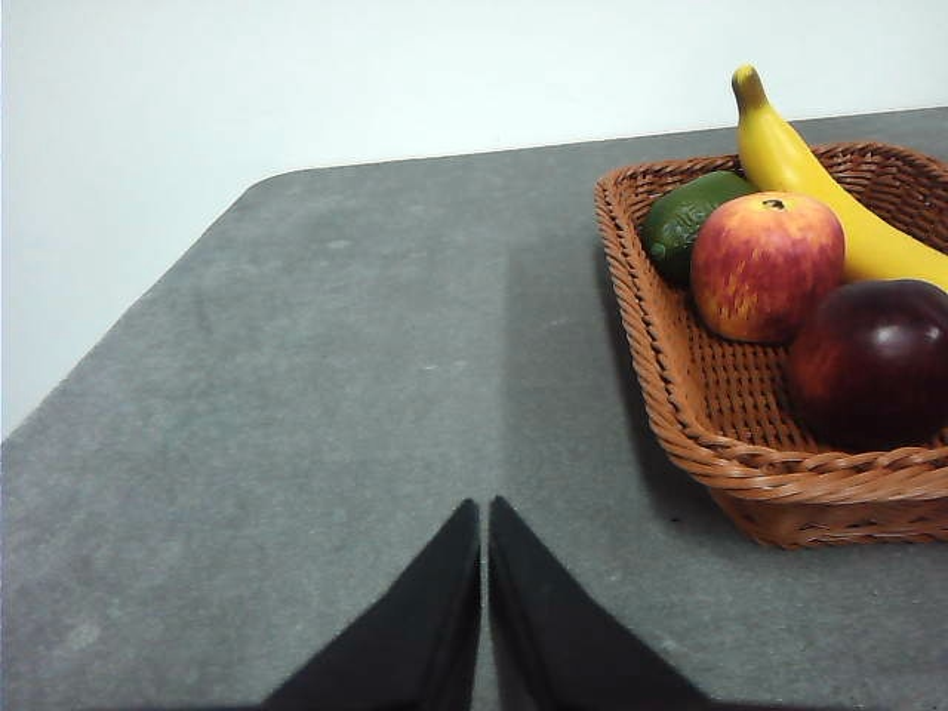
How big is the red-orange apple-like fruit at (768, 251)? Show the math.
True size ≈ 7.3 cm
Opposite edges: (768, 191), (768, 342)
Size in the image = 342 - 191 = 151 px
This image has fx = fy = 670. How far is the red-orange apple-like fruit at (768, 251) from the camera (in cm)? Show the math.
Distance from the camera = focal length × true size / size in the image = 670 × 7.3 / 151 = 32.4 cm
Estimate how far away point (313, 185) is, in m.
0.695
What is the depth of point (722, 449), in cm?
21.0
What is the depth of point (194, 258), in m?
0.554
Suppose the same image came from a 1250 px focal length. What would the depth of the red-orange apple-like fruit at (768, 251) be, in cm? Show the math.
Distance from the camera = focal length × true size / size in the image = 1250 × 7.3 / 151 = 60.4 cm
